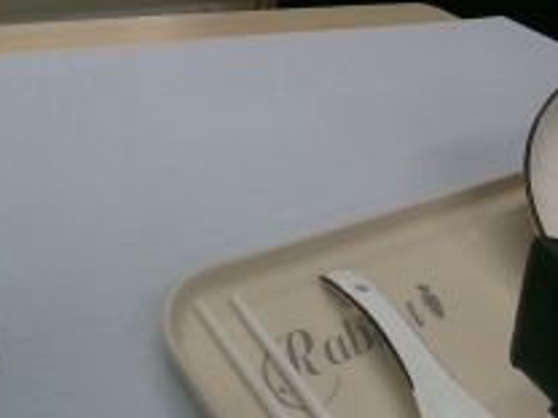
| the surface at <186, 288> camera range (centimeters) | 22.3 |
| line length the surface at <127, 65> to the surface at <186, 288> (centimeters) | 21.7 |
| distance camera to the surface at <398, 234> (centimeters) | 30.1 |
